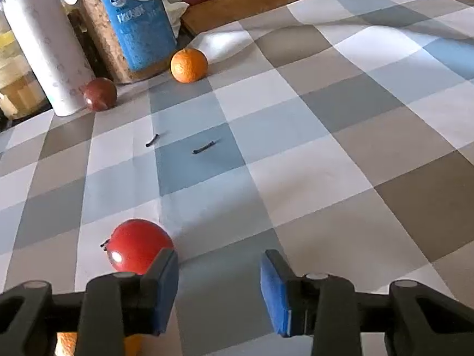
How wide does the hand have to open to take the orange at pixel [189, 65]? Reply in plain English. Somewhere near 1.5 inches.
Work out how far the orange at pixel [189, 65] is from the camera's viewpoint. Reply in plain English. Depth: 16.0 inches.
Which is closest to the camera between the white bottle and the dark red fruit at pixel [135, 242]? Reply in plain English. The dark red fruit.
